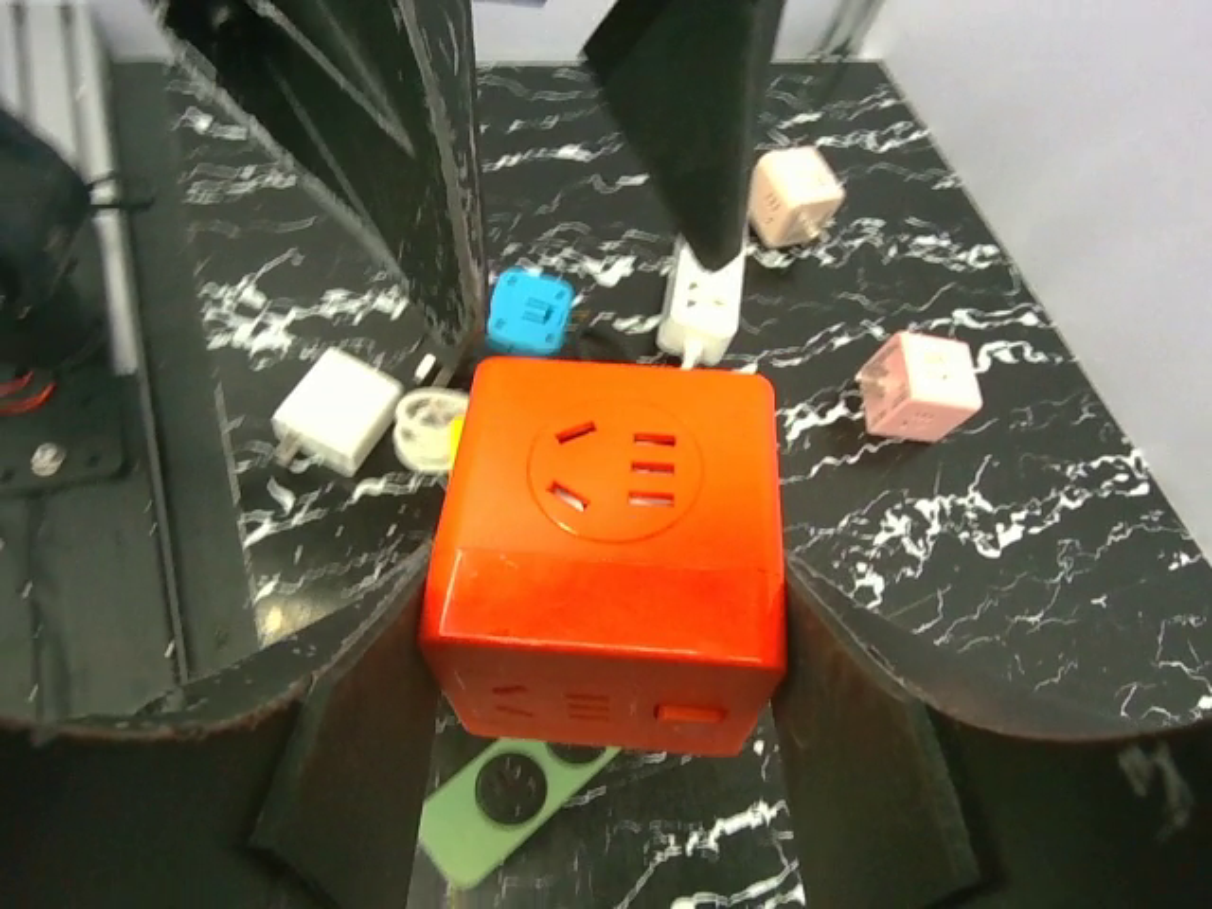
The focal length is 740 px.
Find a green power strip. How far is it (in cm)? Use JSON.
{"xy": [502, 796], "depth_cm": 37.4}
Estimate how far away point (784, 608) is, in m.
0.118
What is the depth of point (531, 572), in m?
0.119
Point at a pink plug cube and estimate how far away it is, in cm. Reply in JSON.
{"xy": [919, 387], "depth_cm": 53.0}
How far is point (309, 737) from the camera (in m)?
0.076
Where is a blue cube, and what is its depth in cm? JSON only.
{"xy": [533, 303], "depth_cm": 53.0}
